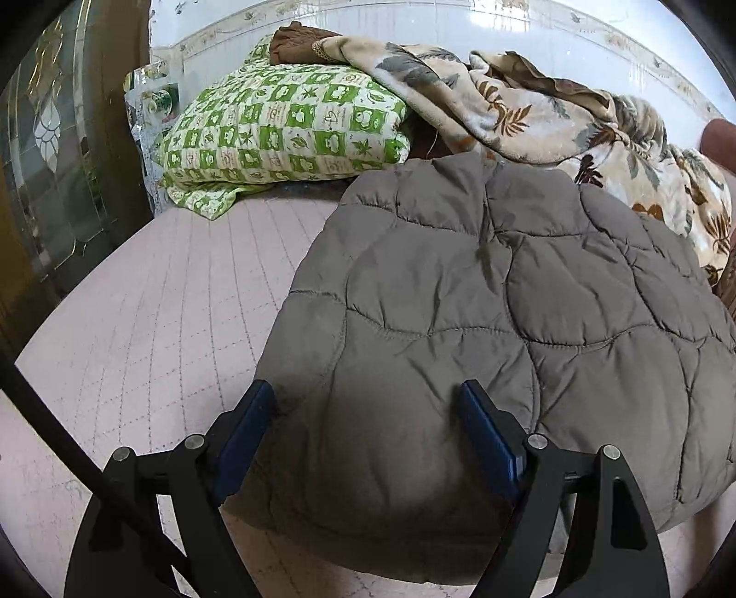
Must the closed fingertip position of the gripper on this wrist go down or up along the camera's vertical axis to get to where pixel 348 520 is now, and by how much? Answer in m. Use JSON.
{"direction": "down", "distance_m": 0.046}

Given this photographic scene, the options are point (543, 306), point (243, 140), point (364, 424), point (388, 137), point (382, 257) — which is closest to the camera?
point (364, 424)

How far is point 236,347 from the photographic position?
224 millimetres

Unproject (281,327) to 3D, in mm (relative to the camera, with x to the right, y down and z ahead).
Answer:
(-43, 10, 139)

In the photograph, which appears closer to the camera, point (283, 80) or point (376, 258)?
point (376, 258)

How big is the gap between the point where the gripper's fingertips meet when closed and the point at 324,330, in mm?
31

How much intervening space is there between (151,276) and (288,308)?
31.6cm

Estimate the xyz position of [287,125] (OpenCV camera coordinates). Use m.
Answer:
(-0.111, -0.254, 0.326)

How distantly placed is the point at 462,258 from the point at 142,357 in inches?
11.32

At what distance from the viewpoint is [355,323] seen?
135 millimetres

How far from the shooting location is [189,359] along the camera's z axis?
21.1 centimetres

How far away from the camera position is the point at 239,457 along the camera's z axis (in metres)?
0.074

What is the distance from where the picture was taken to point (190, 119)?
1.231 ft

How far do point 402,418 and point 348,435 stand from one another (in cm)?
2.2

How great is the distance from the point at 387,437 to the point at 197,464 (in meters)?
0.067

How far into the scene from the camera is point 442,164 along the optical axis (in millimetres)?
206

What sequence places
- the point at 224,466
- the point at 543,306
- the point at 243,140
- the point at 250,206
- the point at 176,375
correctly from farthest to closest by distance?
the point at 250,206, the point at 243,140, the point at 176,375, the point at 543,306, the point at 224,466

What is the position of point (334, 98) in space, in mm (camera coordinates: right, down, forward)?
(-43, -277, 299)

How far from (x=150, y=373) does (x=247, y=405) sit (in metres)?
0.185

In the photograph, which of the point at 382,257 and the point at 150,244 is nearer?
the point at 382,257

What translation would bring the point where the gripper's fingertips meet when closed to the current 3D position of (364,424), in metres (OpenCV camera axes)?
(-0.001, 0.010, -0.028)

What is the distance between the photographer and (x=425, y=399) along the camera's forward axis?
0.106m

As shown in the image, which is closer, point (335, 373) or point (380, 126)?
point (335, 373)

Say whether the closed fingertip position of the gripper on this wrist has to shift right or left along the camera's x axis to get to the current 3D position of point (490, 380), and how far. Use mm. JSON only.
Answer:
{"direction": "right", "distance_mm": 53}

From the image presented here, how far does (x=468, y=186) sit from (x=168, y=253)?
0.419 meters

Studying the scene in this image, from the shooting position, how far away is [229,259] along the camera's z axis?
1.090ft

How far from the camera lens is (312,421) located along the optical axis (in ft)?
0.353
